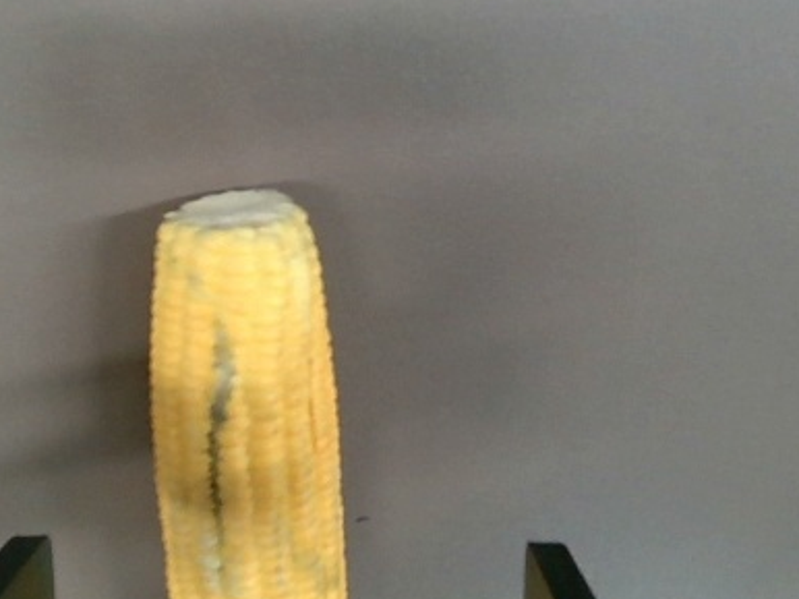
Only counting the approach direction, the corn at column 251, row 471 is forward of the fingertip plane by 1 inch.
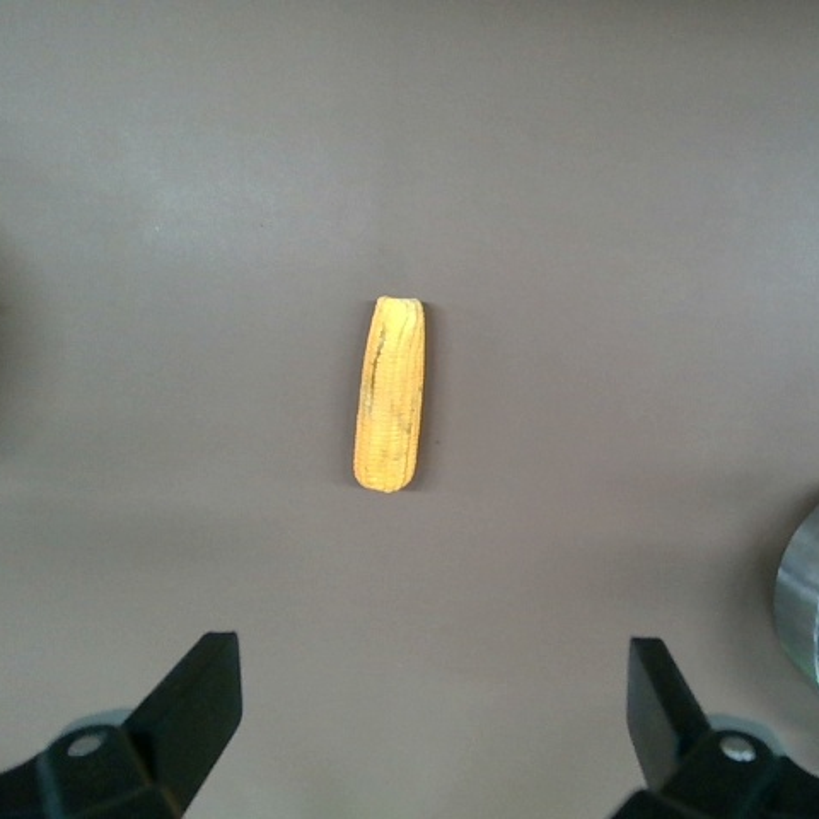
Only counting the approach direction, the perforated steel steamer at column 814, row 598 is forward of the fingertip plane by 13 inches.
